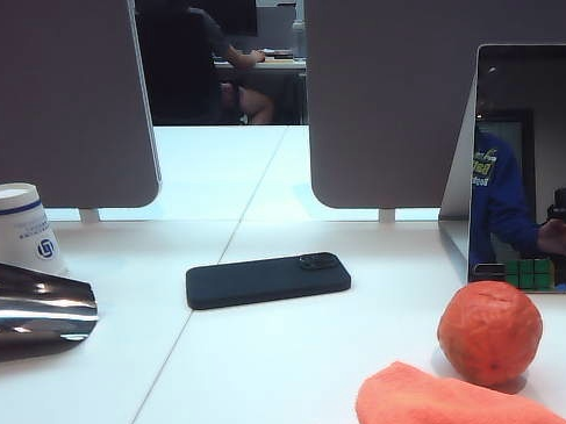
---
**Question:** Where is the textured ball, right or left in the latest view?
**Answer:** Right

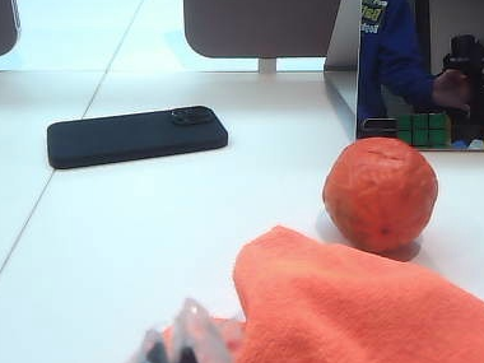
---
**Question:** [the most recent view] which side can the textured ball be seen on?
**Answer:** Right

